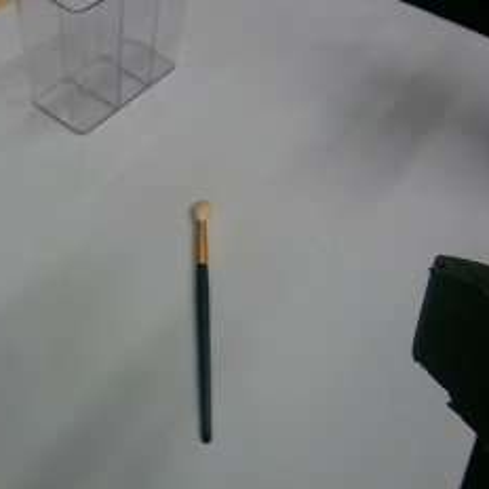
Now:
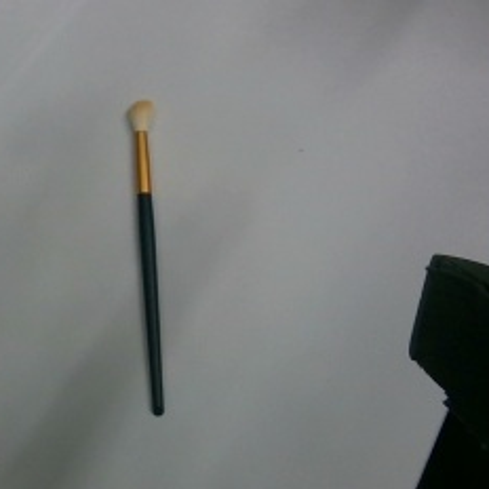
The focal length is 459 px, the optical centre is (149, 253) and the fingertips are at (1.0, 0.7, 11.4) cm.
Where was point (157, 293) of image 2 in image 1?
[209, 341]
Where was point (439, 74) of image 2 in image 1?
[437, 198]
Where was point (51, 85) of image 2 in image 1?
[134, 185]
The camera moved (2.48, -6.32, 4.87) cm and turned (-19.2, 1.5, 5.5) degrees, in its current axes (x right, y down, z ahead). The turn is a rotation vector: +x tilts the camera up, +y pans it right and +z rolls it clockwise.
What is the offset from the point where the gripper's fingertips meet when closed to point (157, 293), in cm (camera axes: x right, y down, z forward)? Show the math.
In image 1: (209, 341)
Lens distortion: small
With the camera's turn undone = (209, 341) rotated by (19.2, -1.5, -5.5) degrees = (197, 180)
Disparity in y = 180 - 293 = -113 px
Pixels from centre = 180 - 253 = -73 px
Depth = (focal length * move down - pixels from centre * move ahead) / disparity = (459 * (-6.32) - (-73) * 4.87) / (-113) = (-2900.88 - (-355.51)) / (-113) = -2545.37 / (-113) = 22.5 cm
Right of the camera = (x - centre x) * depth / focal length = (157 - 149) * 22.5 / 459 = 0.4 cm
Down from the camera = (y - centre y) * depth / focal length = (293 - 253) * 22.5 / 459 = 2.0 cm
Offset = (right, down, depth) - fingertips = (0.4, 2.0, 22.5) - (1.0, 0.7, 11.4) = (-0.6, 1.3, 11.1) cm
Between the fingers? no
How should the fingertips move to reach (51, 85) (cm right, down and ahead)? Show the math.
In image 1: (134, 185)
Lens distortion: small
With the camera's turn undone = (134, 185) rotated by (19.2, -1.5, -5.5) degrees = (104, 15)
Disparity in y = 15 - 85 = -70 px
Pixels from centre = 15 - 253 = -238 px
Depth = (focal length * move down - pixels from centre * move ahead) / disparity = (459 * (-6.32) - (-238) * 4.87) / (-70) = (-2900.88 - (-1159.06)) / (-70) = -1741.82 / (-70) = 24.9 cm
Right of the camera = (x - centre x) * depth / focal length = (51 - 149) * 24.9 / 459 = -5.3 cm
Down from the camera = (y - centre y) * depth / focal length = (85 - 253) * 24.9 / 459 = -9.1 cm
Offset = (right, down, depth) - fingertips = (-5.3, -9.1, 24.9) - (1.0, 0.7, 11.4) = (-6.3, -9.8, 13.5) cm
Between the fingers? no
